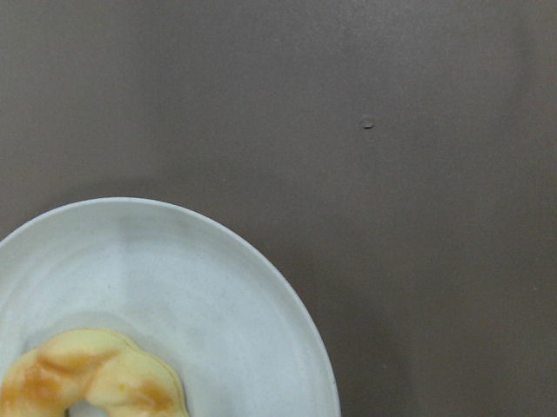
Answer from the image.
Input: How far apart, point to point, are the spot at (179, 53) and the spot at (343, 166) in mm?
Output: 102mm.
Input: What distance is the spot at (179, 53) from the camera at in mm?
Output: 208mm.
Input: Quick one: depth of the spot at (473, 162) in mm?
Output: 187mm.
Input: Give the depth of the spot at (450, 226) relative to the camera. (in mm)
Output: 188mm.
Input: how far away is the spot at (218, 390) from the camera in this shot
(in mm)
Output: 193mm.
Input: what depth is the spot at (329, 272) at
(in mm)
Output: 196mm.
